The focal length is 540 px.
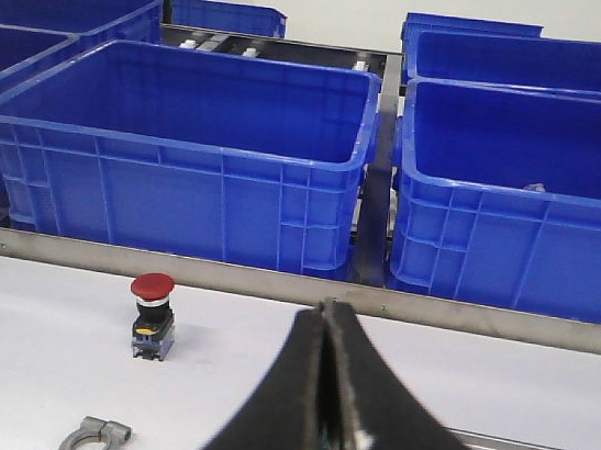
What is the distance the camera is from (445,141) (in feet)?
2.645

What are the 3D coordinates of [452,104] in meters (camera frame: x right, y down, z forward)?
(0.221, -0.175, 0.777)

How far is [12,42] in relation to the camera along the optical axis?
0.866 meters

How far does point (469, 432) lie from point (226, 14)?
1.952 meters

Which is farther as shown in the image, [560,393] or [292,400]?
[560,393]

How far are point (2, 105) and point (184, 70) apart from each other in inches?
11.18

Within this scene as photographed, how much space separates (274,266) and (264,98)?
12.49 inches

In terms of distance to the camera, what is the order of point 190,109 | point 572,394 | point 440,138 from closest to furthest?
1. point 572,394
2. point 440,138
3. point 190,109

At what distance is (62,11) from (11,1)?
0.114 meters

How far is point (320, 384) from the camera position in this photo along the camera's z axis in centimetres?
8.7

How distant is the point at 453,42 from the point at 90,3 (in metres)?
0.744

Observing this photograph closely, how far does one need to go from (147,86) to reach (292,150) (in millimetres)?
251

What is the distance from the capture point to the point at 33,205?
0.646 metres

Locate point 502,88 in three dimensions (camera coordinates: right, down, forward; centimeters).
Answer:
(28.8, -19.5, 76.0)

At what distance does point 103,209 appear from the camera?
2.067 ft

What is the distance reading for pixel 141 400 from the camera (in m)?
0.483

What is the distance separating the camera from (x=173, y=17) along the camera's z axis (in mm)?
2118

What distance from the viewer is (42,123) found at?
0.582 m

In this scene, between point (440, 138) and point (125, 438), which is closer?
point (125, 438)

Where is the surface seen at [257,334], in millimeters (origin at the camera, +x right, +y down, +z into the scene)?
(-45, 114, 574)

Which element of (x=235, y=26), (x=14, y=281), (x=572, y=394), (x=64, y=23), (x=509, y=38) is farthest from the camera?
(x=235, y=26)

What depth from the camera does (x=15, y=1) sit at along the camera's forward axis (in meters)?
1.149

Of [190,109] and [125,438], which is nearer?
[125,438]
